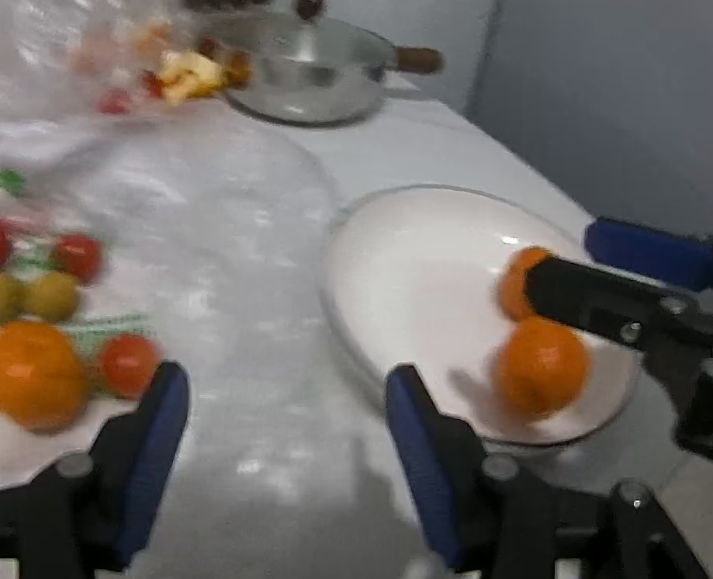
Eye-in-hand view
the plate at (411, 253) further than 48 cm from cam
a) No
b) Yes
a
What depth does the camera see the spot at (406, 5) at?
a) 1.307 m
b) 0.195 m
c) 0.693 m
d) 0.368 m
c
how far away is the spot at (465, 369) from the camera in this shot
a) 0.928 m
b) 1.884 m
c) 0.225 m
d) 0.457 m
c
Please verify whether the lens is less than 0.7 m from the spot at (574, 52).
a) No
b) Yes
b
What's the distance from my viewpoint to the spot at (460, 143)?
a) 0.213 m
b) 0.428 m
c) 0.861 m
b
